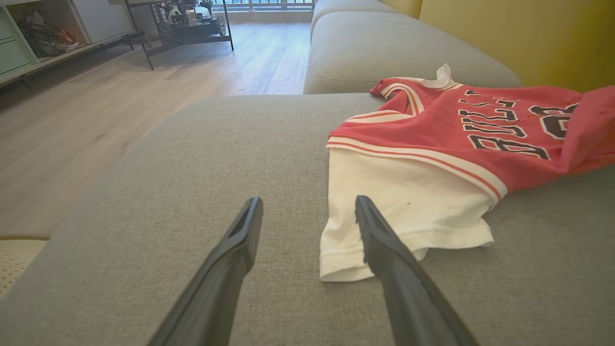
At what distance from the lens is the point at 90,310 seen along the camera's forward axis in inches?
5.90

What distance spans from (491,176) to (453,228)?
2.16 inches

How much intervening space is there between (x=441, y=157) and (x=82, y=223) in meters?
0.327

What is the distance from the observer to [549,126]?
22.8 cm

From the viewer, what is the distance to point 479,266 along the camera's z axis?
0.524 ft

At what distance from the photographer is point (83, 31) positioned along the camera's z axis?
4.890 ft

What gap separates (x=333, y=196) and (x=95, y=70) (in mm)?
2151

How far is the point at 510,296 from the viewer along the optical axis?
14.5 centimetres

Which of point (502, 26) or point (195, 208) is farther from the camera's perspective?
point (502, 26)

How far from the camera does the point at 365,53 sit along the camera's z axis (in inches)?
24.97

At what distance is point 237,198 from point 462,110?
276 mm

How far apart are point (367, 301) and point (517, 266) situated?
110mm

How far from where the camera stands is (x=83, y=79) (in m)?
1.459

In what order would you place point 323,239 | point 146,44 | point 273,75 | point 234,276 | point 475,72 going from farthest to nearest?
point 146,44, point 273,75, point 475,72, point 323,239, point 234,276

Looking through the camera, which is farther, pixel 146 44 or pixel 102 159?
pixel 146 44

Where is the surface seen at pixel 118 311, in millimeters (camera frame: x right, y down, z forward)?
(-125, 97, 149)

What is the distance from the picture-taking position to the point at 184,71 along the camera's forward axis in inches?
59.20

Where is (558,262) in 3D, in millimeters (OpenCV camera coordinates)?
(181, 70, 157)

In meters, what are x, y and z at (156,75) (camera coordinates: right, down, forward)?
(-0.949, -0.572, 1.470)

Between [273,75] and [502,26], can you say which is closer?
[502,26]

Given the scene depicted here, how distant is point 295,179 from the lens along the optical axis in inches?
9.01

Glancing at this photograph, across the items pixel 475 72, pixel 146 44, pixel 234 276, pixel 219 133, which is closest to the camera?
pixel 234 276

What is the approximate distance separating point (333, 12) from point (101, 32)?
1.653m
